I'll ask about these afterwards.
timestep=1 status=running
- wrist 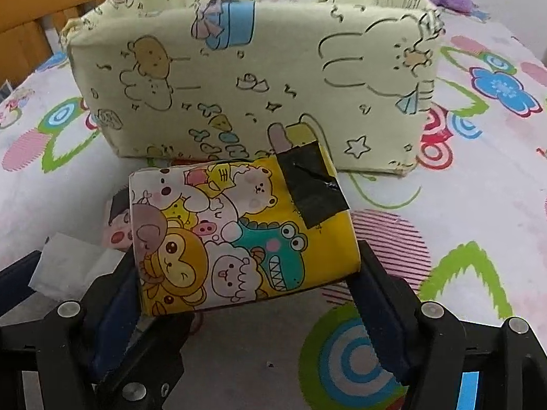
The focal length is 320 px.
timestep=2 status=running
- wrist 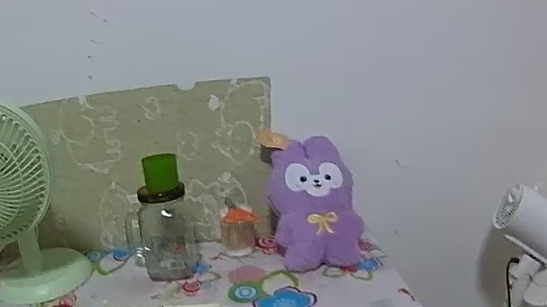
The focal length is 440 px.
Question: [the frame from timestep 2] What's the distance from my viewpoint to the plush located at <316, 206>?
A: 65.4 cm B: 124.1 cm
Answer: A: 65.4 cm

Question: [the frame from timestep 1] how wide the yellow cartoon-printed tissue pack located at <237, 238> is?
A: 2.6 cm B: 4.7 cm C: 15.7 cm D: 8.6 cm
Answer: B: 4.7 cm

